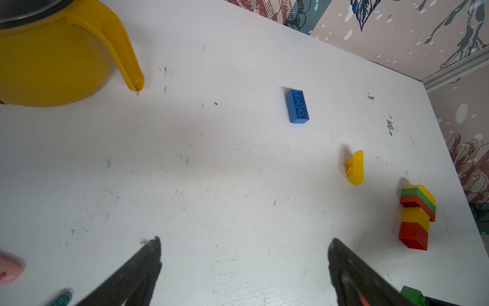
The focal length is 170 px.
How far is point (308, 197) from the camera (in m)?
0.320
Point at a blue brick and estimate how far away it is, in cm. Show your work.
Pixel: (294, 97)
Edges: (293, 89), (300, 123)
Size in pixels = √((300 − 293)² + (123 − 89)²) = 35 px
Physical size ≈ 7.1 cm
Distance from the camera = focal length × physical size ÷ size in pixels = 170 × 7.1 ÷ 35 = 34.5 cm
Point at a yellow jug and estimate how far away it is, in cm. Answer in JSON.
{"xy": [62, 40], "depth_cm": 15.8}
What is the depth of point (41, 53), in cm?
15.5
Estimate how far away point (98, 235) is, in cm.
20.1
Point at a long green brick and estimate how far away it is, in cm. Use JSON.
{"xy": [413, 191], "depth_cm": 40.0}
